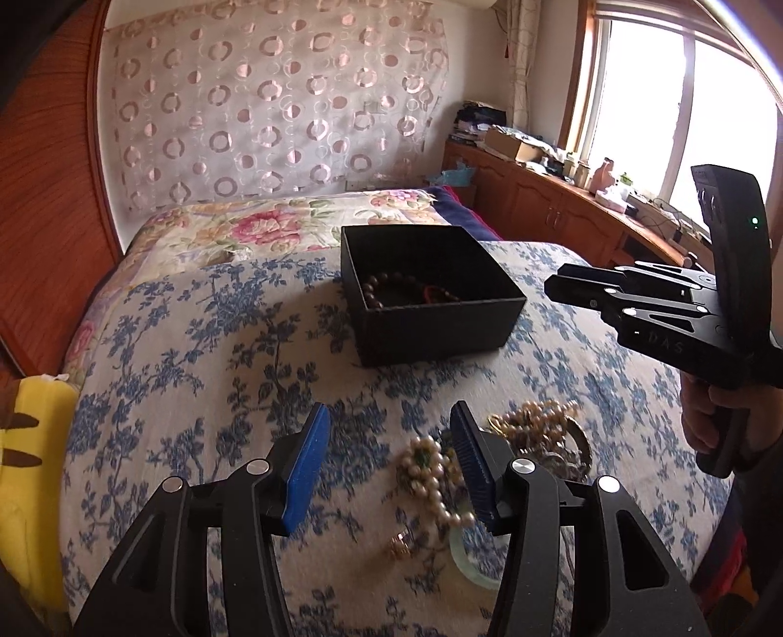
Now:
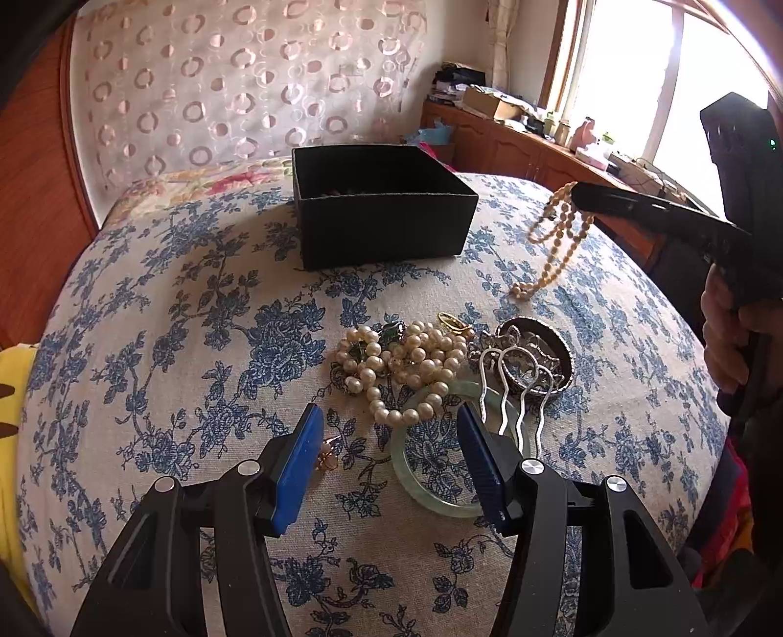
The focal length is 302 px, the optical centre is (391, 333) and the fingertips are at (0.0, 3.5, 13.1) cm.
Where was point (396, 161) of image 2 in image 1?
[442, 243]
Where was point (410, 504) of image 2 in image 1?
[463, 582]
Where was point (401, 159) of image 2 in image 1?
[446, 241]
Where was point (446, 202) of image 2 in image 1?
[497, 308]
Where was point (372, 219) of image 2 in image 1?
[430, 326]
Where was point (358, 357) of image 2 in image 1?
[421, 463]
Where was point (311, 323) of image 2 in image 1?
[375, 426]
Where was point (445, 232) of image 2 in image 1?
[493, 331]
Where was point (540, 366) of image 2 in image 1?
[568, 464]
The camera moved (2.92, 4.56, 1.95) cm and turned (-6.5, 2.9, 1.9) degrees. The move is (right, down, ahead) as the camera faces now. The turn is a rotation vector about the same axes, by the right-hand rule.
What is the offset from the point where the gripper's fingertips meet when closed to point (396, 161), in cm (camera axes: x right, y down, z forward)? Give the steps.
Same point in image 1: (442, 243)
Lens distortion: too large to triangulate
Depth by eye ≈ 27.1 cm
Right of the camera ≈ 0.6 cm
Down from the camera ≈ -17.5 cm
From the fingertips = (right, down, depth) - fingertips = (0.6, -17.5, 27.1) - (0.0, 3.5, 13.1) = (0.6, -21.0, 14.0) cm
If I closed now, would that point be between the fingertips? no
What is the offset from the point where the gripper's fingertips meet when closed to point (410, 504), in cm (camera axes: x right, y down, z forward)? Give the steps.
Same point in image 1: (463, 582)
Lens distortion: too large to triangulate
Depth by eye ≈ 11.8 cm
Right of the camera ≈ 0.9 cm
Down from the camera ≈ 7.6 cm
From the fingertips = (right, down, depth) - fingertips = (0.9, 7.6, 11.8) - (0.0, 3.5, 13.1) = (0.9, 4.1, -1.3) cm
If I closed now, would that point be between the fingertips? no
